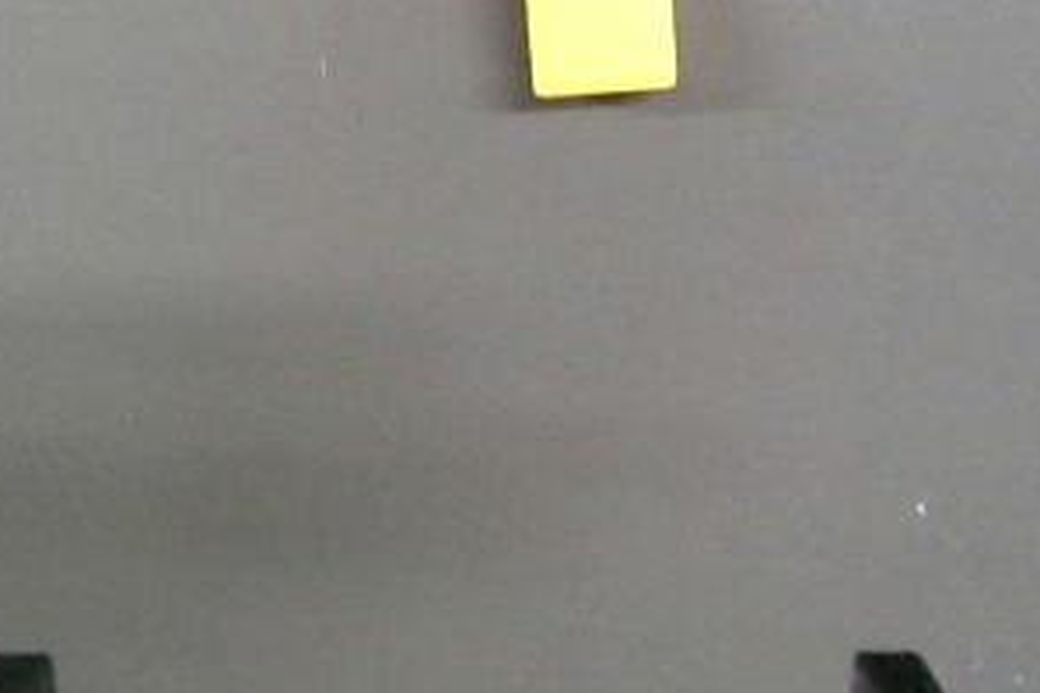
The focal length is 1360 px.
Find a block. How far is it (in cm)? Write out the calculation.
Pixel: (604, 22)
Opposite edges: (528, 28), (674, 17)
Apparent size = √((674 - 528)² + (28 - 17)²) = 146 px
True size ≈ 5.1 cm
Distance from the camera = focal length · true size / apparent size = 1360 · 5.1 / 146 = 47.5 cm
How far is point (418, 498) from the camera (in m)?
0.556
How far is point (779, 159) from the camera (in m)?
0.524
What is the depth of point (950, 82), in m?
0.516
